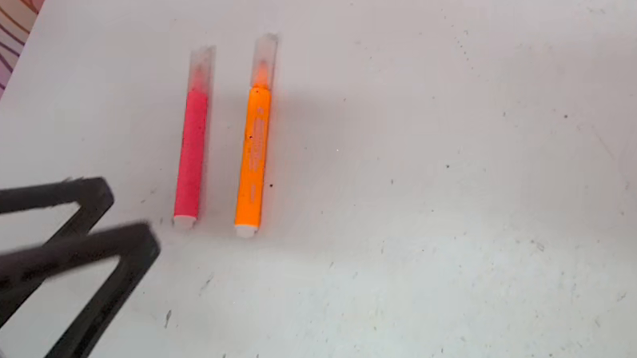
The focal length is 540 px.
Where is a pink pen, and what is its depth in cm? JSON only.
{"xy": [201, 60], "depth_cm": 43.9}
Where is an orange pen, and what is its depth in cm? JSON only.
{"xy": [255, 147], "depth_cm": 37.0}
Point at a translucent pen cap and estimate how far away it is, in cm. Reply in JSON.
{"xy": [265, 50], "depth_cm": 41.7}
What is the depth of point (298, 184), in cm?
35.6
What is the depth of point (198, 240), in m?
0.38
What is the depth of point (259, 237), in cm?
35.4
